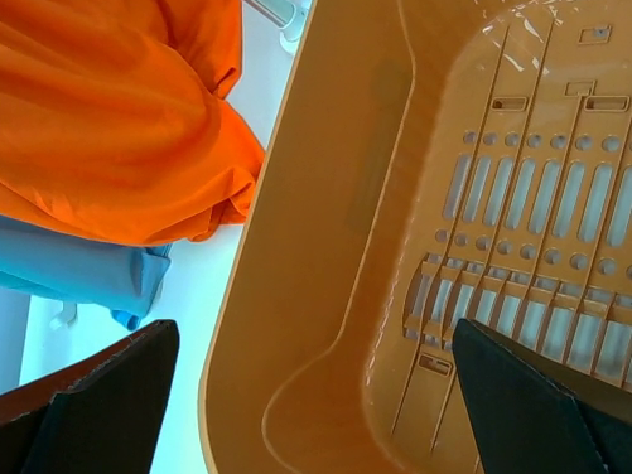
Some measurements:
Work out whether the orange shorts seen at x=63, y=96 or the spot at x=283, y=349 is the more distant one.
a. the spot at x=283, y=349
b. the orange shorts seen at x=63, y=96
b
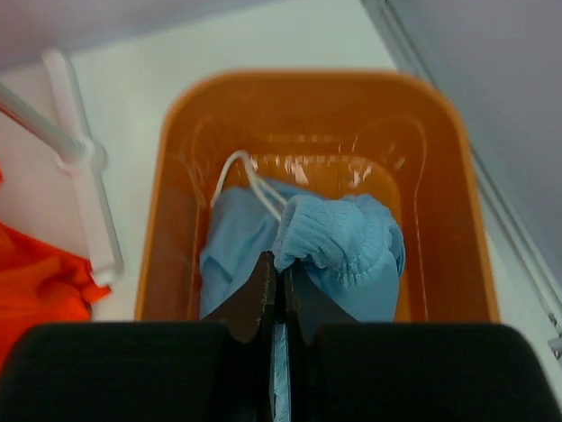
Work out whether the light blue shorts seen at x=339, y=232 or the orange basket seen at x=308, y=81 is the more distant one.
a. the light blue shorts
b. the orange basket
b
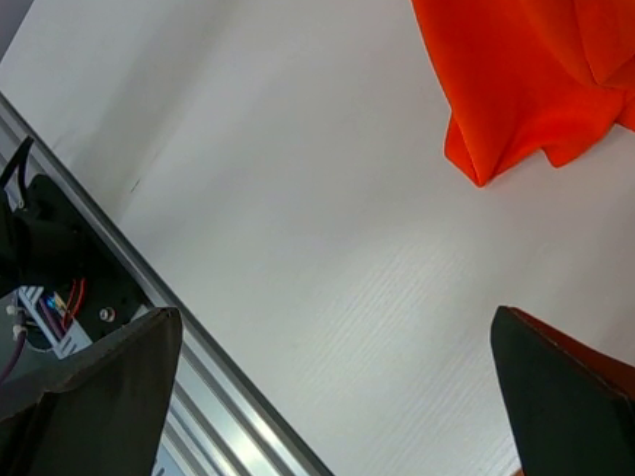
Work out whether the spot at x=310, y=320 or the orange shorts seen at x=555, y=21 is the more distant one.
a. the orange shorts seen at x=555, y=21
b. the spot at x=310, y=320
b
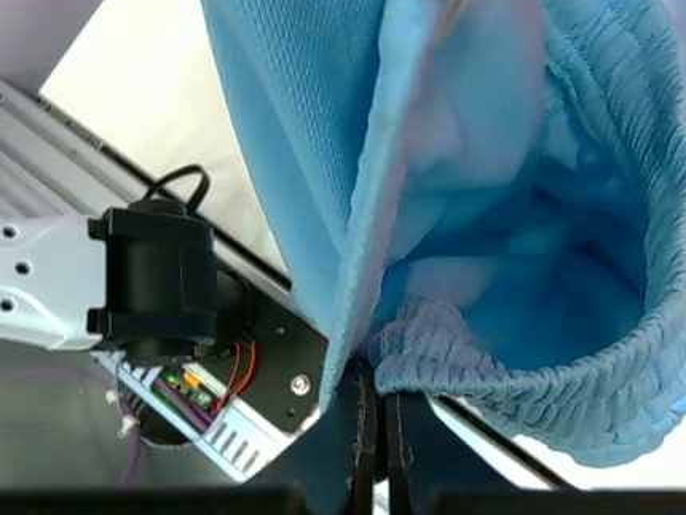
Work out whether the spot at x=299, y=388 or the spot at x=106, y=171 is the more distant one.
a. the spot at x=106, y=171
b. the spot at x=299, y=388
a
